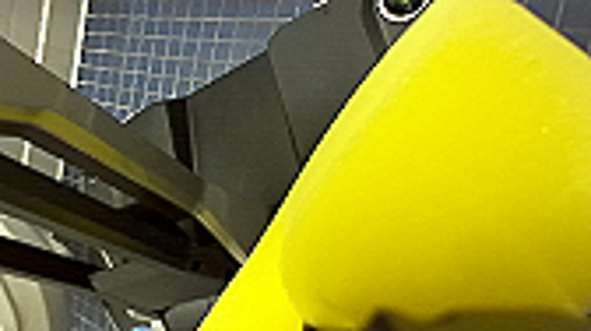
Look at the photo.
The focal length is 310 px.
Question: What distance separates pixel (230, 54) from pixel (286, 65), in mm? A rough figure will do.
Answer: Approximately 412 mm

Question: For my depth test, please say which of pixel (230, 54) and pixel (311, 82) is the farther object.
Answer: Pixel (230, 54)

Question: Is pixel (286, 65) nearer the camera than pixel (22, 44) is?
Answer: Yes

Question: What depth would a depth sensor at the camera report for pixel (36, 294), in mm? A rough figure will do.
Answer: Approximately 439 mm

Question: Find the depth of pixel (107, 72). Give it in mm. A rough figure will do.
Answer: Approximately 941 mm

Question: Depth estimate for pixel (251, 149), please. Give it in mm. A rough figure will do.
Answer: Approximately 453 mm

